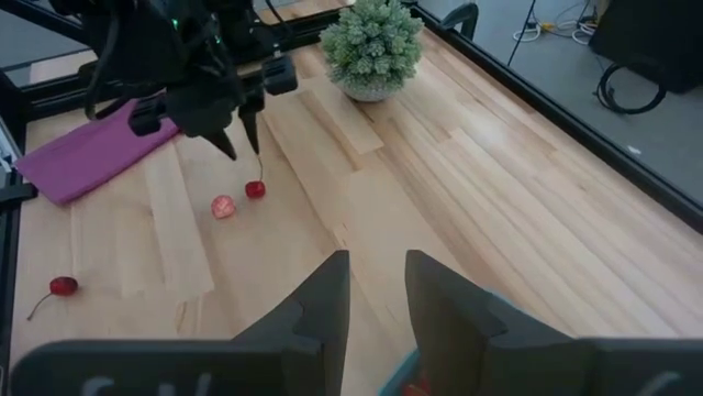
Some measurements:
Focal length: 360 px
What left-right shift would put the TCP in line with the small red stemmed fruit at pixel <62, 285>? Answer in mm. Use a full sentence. The lateral offset of the small red stemmed fruit at pixel <62, 285> from the gripper fingertips is 311 millimetres left.
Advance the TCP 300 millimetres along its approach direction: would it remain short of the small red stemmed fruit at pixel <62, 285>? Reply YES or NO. NO
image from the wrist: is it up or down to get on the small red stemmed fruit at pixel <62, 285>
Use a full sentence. Seen from the hand camera, aiming at the small red stemmed fruit at pixel <62, 285> calls for a shift down.
